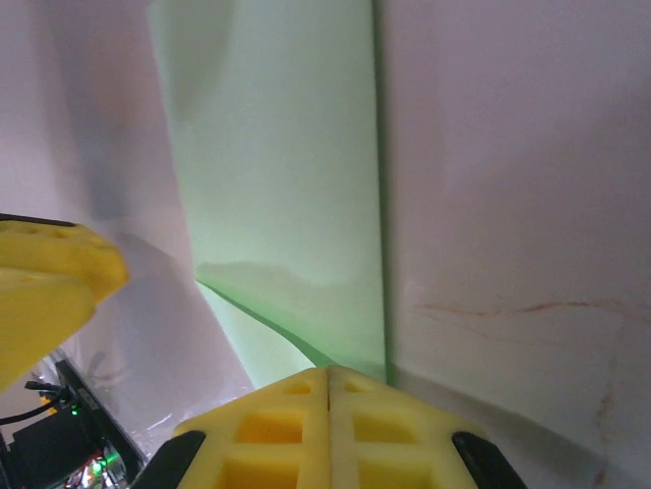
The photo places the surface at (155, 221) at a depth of 18.2 cm.
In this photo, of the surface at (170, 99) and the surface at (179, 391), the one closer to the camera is the surface at (170, 99).
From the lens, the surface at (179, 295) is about 18.5 cm away.
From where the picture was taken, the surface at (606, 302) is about 6.6 cm away.
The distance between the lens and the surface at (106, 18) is 16.1 cm.
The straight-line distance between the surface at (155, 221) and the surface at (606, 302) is 17.1 cm.
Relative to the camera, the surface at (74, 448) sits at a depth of 37.8 cm.
